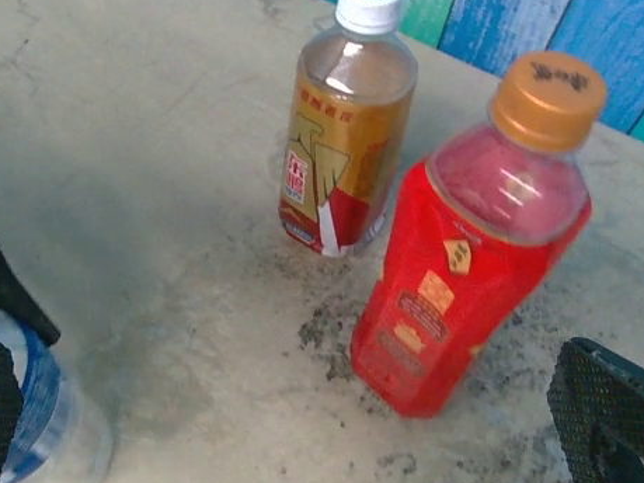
**In a swap of the amber tea bottle at 343,150 and the orange cap at 549,98, is the amber tea bottle at 343,150's trip across the image toward the right or left?**
right

**If the orange cap at 549,98 gets towed away from the middle of the image, which side goes first, left or right?**
right

**Which side edge of the image is the red drink bottle at 458,284 not nearer to than the amber tea bottle at 343,150, right or left?**
left

**In standard image coordinates, is the x value of the red drink bottle at 458,284 greater than half the image width?**
yes

